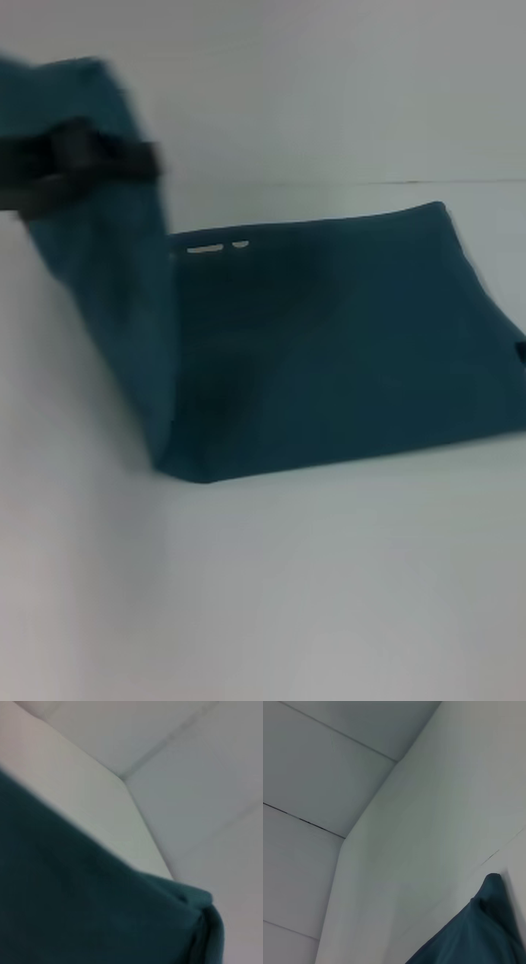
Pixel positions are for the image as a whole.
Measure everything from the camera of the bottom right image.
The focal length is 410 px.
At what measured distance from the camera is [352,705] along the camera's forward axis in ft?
3.229

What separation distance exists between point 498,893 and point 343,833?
3.009 ft

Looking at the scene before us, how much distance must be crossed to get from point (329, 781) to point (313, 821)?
0.182 meters

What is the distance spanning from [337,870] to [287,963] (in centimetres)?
32.2

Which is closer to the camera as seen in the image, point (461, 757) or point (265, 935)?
point (461, 757)

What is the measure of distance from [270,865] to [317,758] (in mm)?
338

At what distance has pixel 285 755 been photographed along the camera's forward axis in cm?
110.5

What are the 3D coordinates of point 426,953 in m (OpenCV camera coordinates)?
(0.041, 0.158, 0.537)

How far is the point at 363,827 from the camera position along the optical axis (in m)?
1.182

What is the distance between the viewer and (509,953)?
1.285ft

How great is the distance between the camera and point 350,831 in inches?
51.66

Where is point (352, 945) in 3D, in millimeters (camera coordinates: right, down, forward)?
(-89, 237, 855)

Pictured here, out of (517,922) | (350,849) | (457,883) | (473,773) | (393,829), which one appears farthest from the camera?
(350,849)

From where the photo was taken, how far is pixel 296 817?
50.24 inches

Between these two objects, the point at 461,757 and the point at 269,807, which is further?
the point at 269,807

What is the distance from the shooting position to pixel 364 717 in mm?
1006

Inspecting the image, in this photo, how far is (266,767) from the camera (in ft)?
3.734
